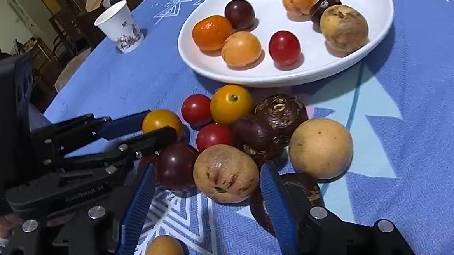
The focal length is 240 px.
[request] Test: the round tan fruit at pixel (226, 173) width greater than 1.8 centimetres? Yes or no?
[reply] yes
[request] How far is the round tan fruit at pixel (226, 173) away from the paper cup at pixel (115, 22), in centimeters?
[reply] 35.2 centimetres
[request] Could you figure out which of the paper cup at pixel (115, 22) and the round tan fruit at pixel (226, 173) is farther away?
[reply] the paper cup
